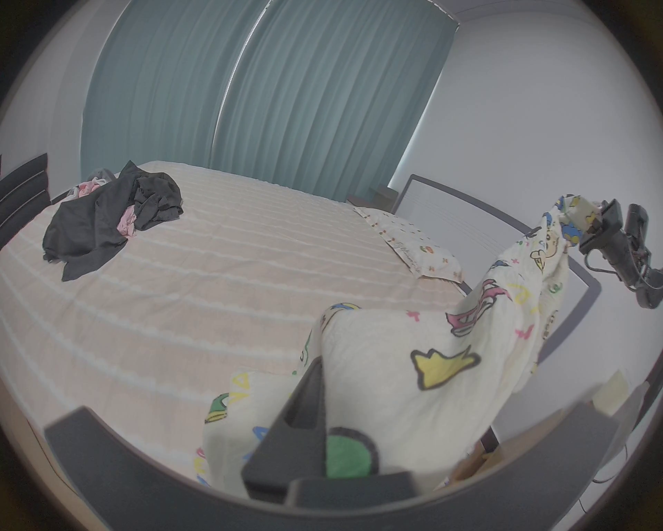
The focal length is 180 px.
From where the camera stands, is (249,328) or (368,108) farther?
(368,108)

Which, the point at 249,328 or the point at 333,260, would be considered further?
the point at 333,260

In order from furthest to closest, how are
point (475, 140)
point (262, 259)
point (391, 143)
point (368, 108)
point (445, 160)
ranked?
point (391, 143) → point (368, 108) → point (445, 160) → point (475, 140) → point (262, 259)

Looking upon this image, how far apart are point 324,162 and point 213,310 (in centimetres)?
154.1

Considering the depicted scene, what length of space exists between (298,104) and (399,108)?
91.4 centimetres

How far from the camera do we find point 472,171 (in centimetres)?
85.7

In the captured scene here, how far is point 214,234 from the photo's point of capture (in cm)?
44.3

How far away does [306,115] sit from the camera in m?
1.172

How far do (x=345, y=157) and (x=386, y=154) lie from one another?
428mm

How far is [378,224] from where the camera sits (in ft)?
3.362

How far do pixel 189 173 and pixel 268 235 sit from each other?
2.695 ft

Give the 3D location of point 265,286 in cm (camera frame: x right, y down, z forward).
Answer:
(-13.6, 4.5, 36.0)

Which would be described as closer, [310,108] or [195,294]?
[195,294]

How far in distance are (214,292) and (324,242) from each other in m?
0.425

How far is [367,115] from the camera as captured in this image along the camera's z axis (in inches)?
49.85

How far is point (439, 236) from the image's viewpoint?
3.406 feet

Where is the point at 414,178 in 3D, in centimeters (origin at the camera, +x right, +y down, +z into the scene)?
(70.3, -72.0, 132.0)

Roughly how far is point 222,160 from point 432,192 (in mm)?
1667

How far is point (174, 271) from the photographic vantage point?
0.966ft

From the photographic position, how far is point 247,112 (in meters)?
1.043

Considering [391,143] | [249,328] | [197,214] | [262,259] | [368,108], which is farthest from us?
[391,143]

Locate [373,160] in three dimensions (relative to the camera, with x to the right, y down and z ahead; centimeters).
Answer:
(41.3, -100.8, 155.0)

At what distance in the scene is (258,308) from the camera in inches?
12.15
